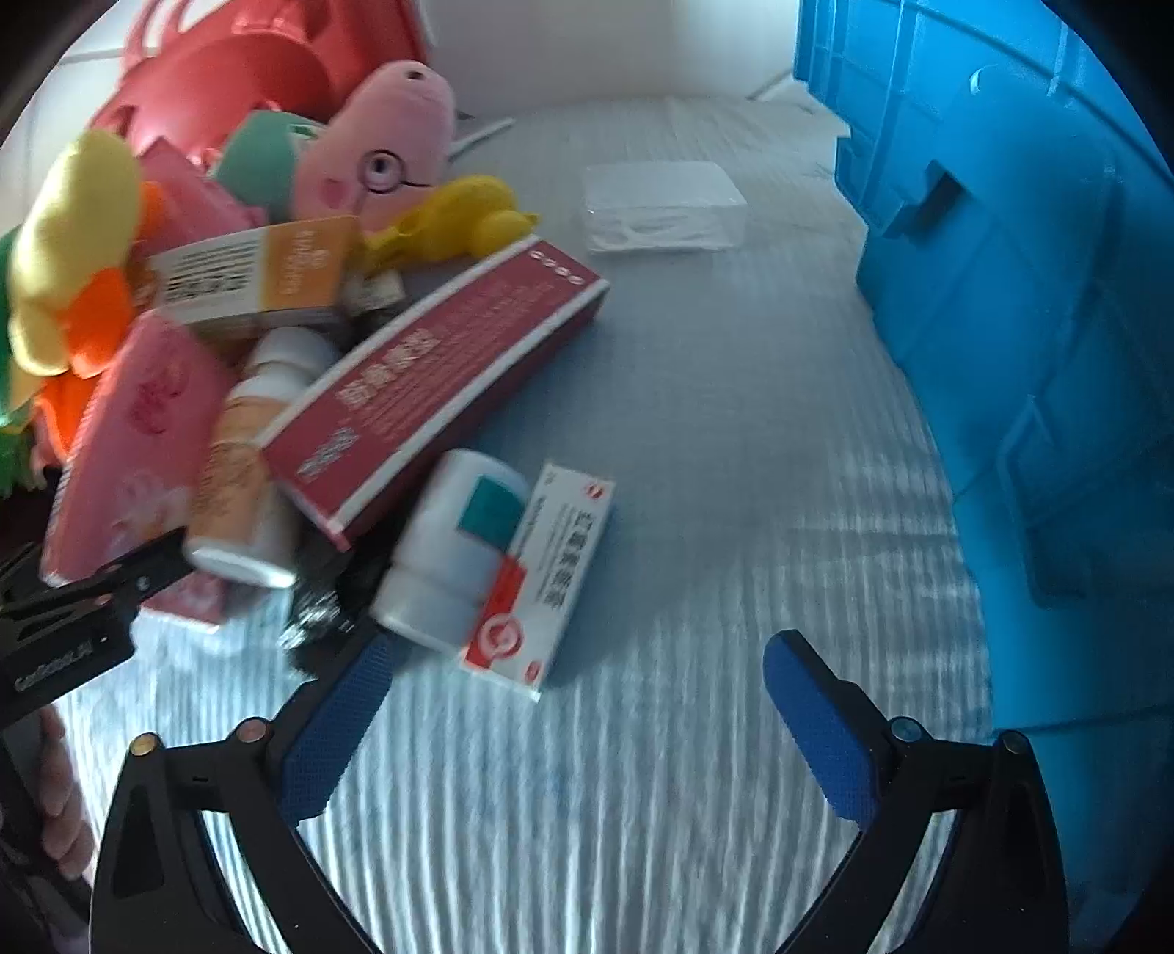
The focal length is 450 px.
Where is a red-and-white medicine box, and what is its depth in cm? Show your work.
Position in the image: (543, 579)
Opposite edges: (499, 678), (580, 472)
Apparent size = sqrt((580 - 499)^2 + (678 - 472)^2) = 221 px
Physical size: about 6.9 cm
Depth = focal length * physical size / apparent size = 450 * 6.9 / 221 = 14.0 cm
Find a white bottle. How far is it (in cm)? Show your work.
Position in the image: (447, 551)
Opposite edges: (411, 641), (491, 458)
Apparent size = sqrt((491 - 411)^2 + (641 - 458)^2) = 200 px
Physical size: about 6.0 cm
Depth = focal length * physical size / apparent size = 450 * 6.0 / 200 = 13.5 cm
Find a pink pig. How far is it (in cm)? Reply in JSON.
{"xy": [382, 153], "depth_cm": 15.4}
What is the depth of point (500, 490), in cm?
13.6
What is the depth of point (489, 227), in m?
0.19
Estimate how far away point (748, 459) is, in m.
0.16
